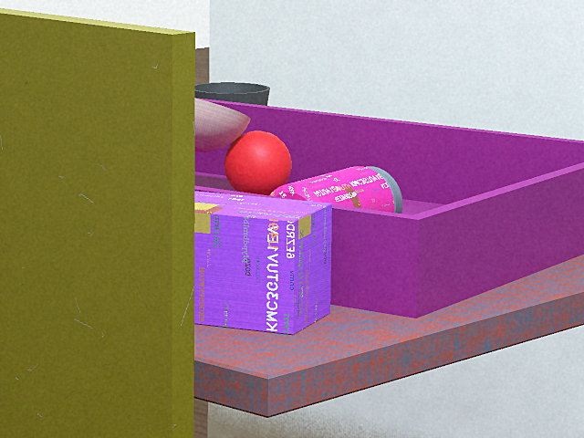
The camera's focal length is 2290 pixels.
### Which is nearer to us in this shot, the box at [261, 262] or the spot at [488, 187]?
The box at [261, 262]

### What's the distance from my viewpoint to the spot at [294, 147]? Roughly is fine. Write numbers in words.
Seven feet

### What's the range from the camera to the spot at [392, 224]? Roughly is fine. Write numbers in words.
Six feet

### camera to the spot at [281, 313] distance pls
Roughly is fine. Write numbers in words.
Five feet

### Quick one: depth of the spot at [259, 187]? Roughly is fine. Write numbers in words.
Seven feet

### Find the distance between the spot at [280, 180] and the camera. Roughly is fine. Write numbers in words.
Seven feet

